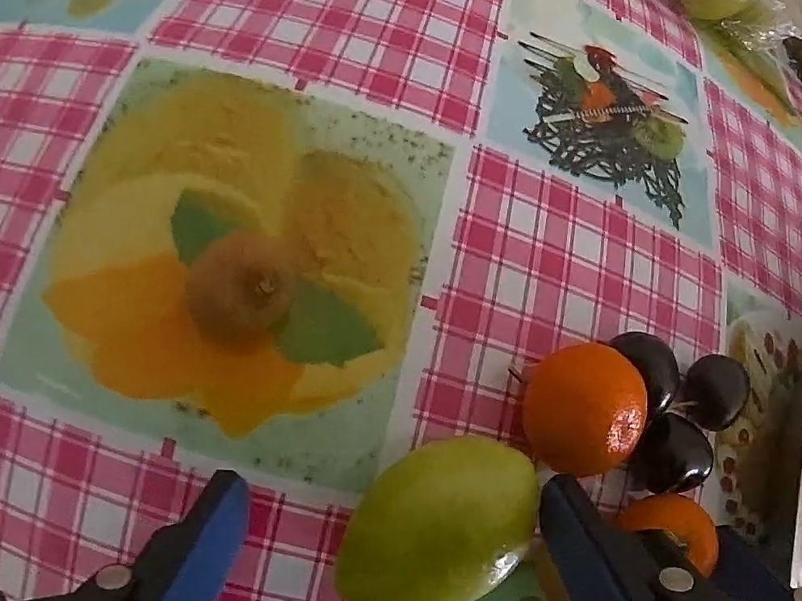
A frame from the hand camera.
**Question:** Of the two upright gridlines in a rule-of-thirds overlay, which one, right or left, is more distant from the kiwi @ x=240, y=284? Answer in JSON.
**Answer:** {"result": "right"}

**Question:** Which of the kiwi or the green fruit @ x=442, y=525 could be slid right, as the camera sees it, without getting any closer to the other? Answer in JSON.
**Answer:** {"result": "the green fruit"}

